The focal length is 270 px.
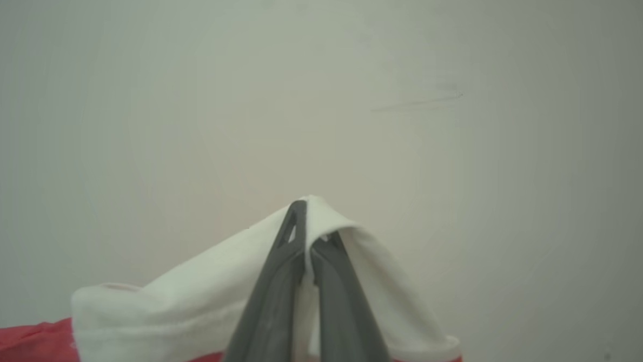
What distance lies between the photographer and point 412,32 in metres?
0.332

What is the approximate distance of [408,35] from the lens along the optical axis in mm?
332

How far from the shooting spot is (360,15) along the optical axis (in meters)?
0.338

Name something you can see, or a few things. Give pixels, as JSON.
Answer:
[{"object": "white sleeve", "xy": [189, 289]}, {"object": "pale wall", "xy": [189, 94]}]

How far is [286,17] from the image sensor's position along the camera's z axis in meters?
0.349
